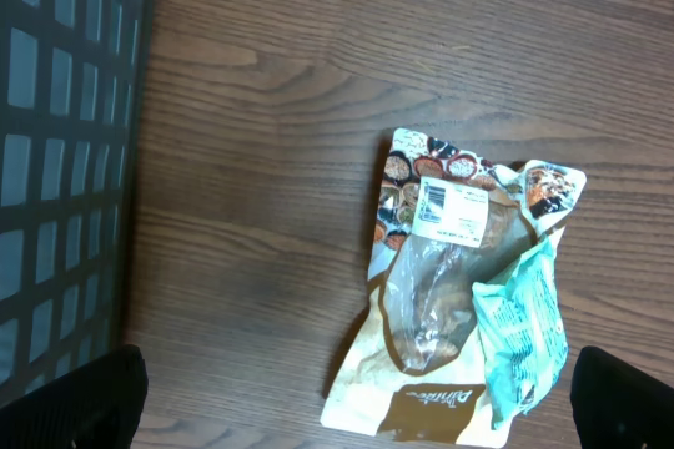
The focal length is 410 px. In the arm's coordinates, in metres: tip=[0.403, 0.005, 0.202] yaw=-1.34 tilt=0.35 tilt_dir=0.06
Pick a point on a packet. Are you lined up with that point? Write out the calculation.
Packet: pixel (456, 359)
Going straight down, the gripper lands at: (335, 240)
Gap right in the picture ≈ 0.087 m
Gap up in the picture ≈ -0.084 m
Picture right, in the arm's axes = (cos(yaw), sin(yaw)) = (cos(-1.34), sin(-1.34)) = (0.229, -0.973)
Picture up, in the arm's axes = (-sin(yaw), cos(yaw)) = (0.973, 0.229)
Move = gap right × picture right + gap up × picture up = 0.087 × (0.229, -0.973) + (-0.084) × (0.973, 0.229) = (-0.062, -0.104) m
Goal = tip + move = (0.403, 0.005) + (-0.062, -0.104) = (0.341, -0.099) m
Distance to move = √((-0.062)² + (-0.104)²) = 0.121 m
Lined up (within 0.02 m)? 0.121 ≥ 0.02, so no
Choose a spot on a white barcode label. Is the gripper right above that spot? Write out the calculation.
White barcode label: pixel (449, 220)
Going straight down, the gripper lands at: (335, 240)
Gap right in the picture ≈ 0.077 m
Gap up in the picture ≈ 0.018 m
Picture right, in the arm's axes = (cos(yaw), sin(yaw)) = (cos(-1.34), sin(-1.34)) = (0.229, -0.973)
Picture up, in the arm's axes = (-sin(yaw), cos(yaw)) = (0.973, 0.229)
Move = gap right × picture right + gap up × picture up = 0.077 × (0.229, -0.973) + 0.018 × (0.973, 0.229) = (0.035, -0.071) m
Goal = tip + move = (0.403, 0.005) + (0.035, -0.071) = (0.438, -0.066) m
Distance to move = √(0.035² + (-0.071)²) = 0.079 m
Lined up (within 0.02 m)? 0.079 ≥ 0.02, so no
